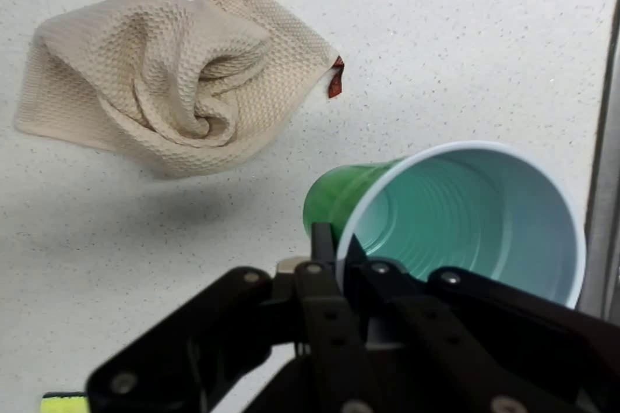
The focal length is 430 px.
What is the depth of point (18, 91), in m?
0.374
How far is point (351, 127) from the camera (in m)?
0.405
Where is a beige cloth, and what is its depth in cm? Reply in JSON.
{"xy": [168, 80], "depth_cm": 32.2}
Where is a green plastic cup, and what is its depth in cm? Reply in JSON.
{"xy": [460, 205], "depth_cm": 21.4}
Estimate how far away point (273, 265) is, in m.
0.460
